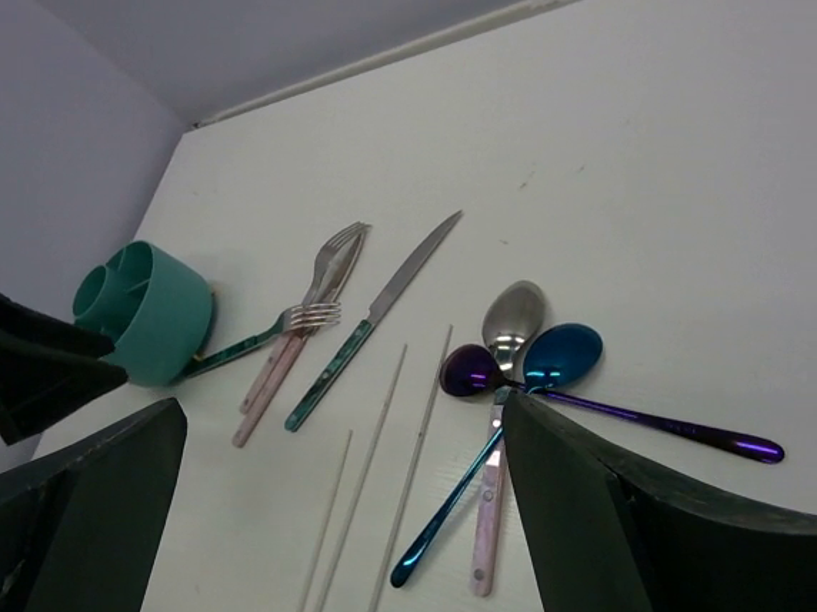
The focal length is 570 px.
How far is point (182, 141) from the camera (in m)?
0.911
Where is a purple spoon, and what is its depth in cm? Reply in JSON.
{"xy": [469, 373], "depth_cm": 37.4}
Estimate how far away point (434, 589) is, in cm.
34.4
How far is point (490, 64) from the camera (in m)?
0.522
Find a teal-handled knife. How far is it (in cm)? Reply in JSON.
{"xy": [422, 253], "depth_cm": 46.8}
